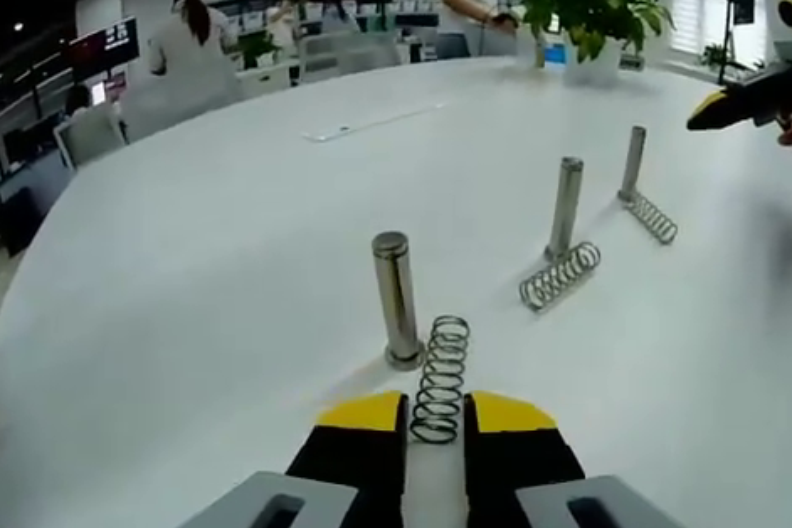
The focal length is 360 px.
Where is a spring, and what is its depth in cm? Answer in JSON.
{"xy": [438, 404], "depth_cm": 12.2}
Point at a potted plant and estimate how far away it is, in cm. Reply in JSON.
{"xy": [606, 12], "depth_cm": 62.9}
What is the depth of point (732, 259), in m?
0.184
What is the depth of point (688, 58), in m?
3.736
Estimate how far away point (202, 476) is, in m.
0.087
